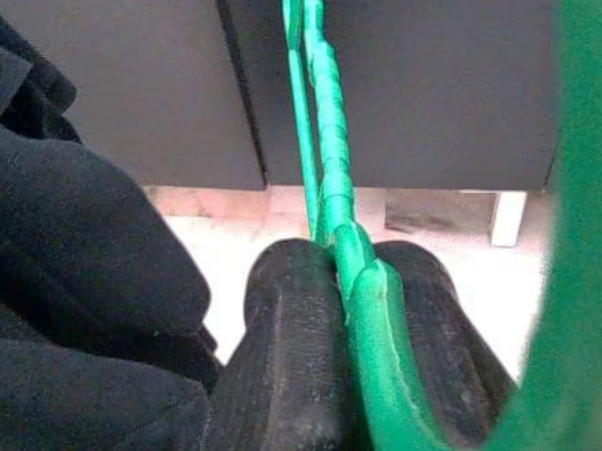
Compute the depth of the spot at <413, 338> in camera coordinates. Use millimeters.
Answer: 62
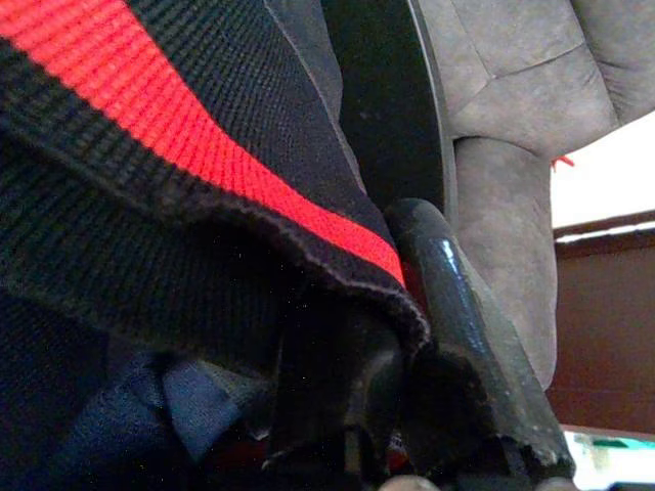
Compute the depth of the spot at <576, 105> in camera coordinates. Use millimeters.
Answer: 845
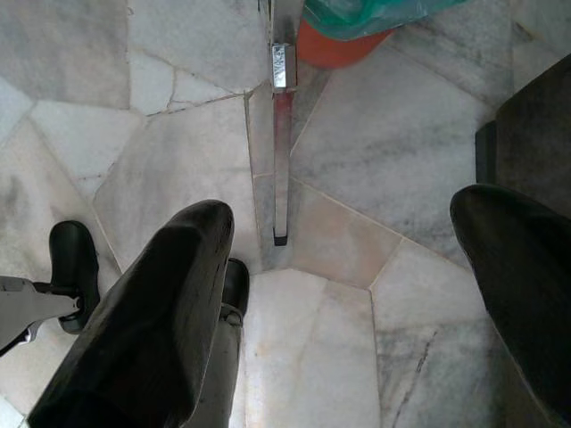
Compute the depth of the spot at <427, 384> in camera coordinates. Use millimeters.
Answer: 661
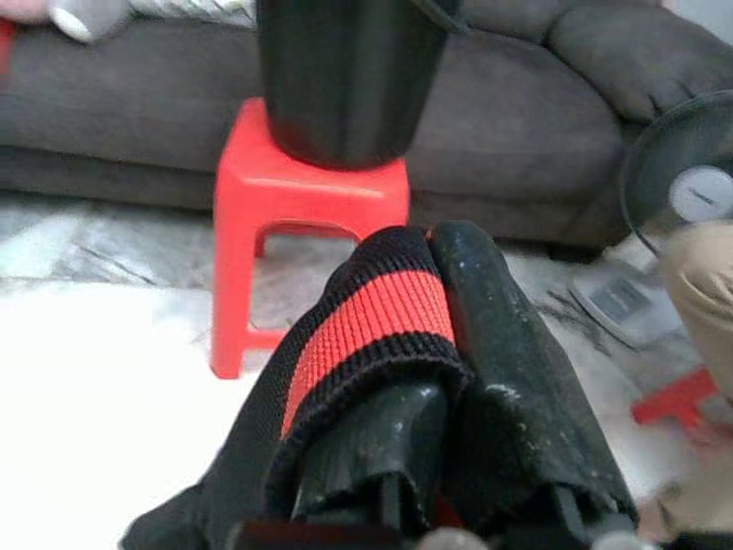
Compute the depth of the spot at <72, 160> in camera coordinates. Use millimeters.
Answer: 953
